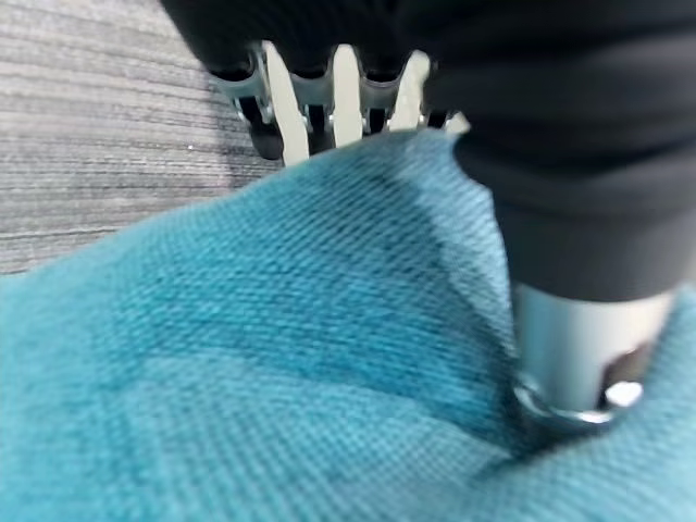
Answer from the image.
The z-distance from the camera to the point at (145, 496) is 0.063 meters.
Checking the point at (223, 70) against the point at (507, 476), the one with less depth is the point at (507, 476).
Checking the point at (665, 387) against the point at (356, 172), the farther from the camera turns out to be the point at (356, 172).
